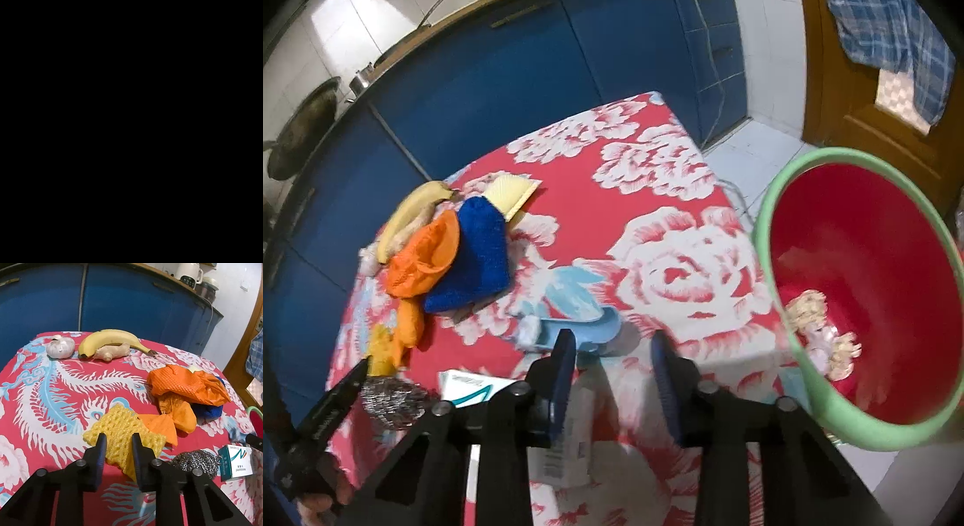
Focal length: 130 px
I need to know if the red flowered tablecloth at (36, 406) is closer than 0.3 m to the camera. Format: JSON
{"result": true}
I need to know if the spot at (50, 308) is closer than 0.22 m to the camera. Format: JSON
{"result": false}
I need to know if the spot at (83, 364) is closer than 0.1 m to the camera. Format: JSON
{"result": false}
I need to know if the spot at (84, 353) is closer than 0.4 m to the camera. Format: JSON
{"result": true}
